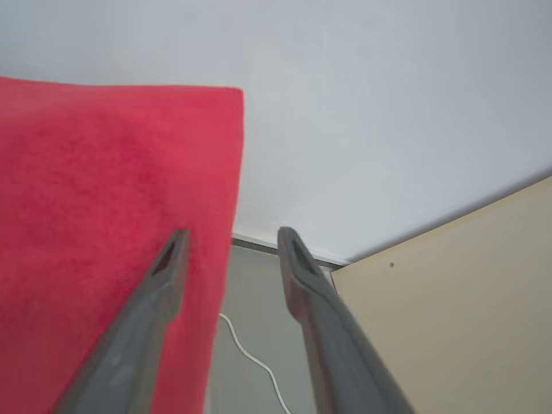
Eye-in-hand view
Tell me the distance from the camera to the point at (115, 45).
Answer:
about 30.8 cm
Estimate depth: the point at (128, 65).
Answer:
about 32.7 cm
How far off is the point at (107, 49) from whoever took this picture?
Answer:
about 31.0 cm
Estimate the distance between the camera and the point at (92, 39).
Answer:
about 29.9 cm
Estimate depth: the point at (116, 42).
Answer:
about 30.7 cm
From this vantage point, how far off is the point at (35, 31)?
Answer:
about 27.8 cm
